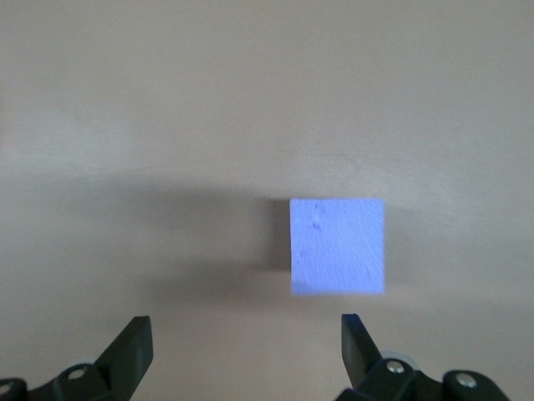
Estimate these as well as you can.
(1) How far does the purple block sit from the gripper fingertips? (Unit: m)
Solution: 0.077 m
